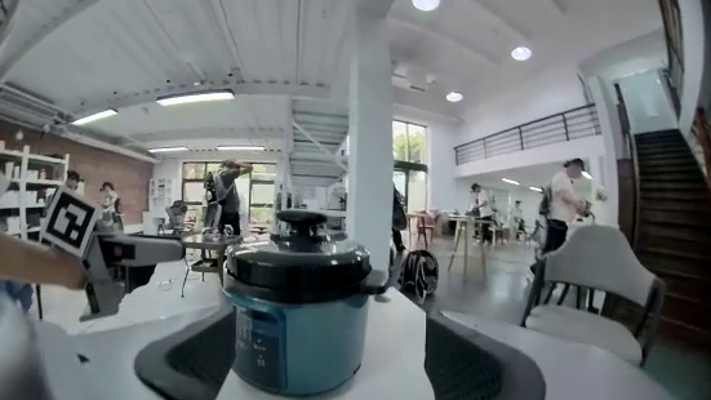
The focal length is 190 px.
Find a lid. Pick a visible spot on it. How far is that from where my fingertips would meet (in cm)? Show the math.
Where the fingertips would meet: at (317, 310), depth ≈ 10.7 cm
Lid: at (302, 266), depth ≈ 22.3 cm
Forward = object depth - fingertip depth = 22.3 - 10.7 = 11.6 cm
Right of the fingertips ≈ -2.4 cm
Down from the fingertips ≈ 0.3 cm
Total distance = sqrt(forward^2 + right^2 + down^2) = sqrt(11.6^2 + (-2.4)^2 + 0.3^2) = 11.8 cm
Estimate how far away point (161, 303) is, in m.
1.610
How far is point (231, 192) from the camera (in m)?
2.631
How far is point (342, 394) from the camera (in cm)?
25.1
